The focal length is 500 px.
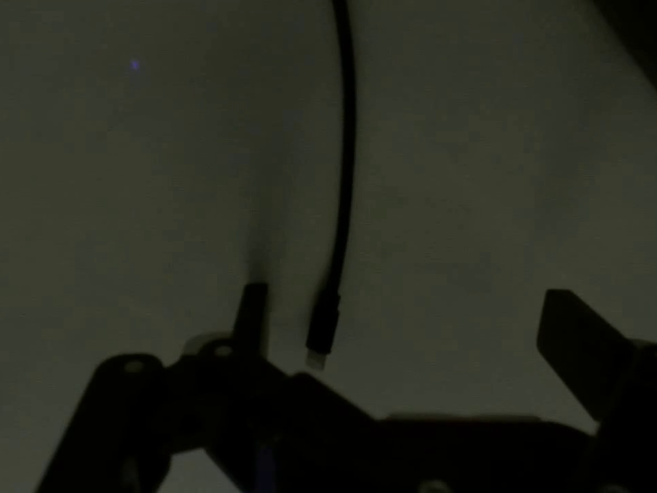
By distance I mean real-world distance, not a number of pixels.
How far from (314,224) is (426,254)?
0.133 feet

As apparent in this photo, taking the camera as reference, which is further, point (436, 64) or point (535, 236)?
point (535, 236)

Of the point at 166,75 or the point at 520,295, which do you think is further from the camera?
the point at 520,295

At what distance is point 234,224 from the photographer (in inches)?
6.01

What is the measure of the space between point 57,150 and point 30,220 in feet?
0.071

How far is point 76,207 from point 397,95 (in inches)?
3.90

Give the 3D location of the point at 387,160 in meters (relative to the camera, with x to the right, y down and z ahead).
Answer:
(0.018, -0.027, 0.158)

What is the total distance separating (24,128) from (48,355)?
0.068 metres

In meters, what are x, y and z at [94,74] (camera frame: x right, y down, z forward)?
(-0.062, -0.046, 0.132)

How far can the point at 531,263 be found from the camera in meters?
0.182

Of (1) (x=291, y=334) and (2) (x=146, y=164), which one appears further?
(1) (x=291, y=334)

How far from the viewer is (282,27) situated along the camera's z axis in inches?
5.47

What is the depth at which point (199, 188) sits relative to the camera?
0.147 metres

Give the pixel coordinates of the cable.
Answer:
(348, 137)

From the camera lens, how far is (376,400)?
7.28 inches

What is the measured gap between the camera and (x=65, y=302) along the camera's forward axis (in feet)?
0.487

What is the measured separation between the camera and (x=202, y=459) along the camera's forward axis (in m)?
0.175

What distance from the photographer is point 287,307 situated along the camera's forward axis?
0.165 meters
